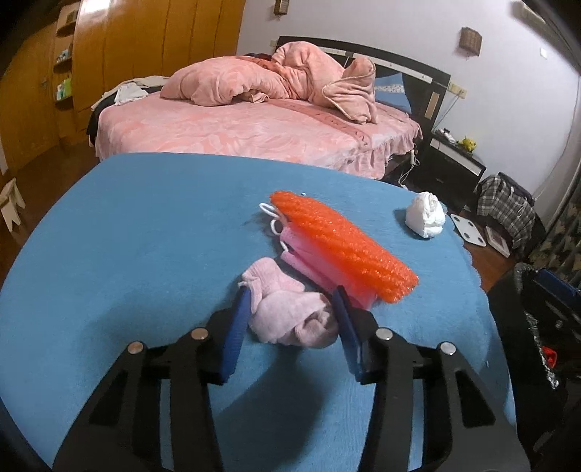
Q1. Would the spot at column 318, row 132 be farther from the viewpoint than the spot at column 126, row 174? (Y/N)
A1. Y

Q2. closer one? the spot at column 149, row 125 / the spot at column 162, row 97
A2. the spot at column 149, row 125

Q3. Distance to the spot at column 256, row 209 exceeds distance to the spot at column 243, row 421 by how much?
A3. 0.130 m

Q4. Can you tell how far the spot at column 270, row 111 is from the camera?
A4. 0.701 m

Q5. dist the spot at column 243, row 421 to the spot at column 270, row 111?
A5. 0.826 m

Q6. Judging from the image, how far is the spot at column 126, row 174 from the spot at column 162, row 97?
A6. 0.951 m

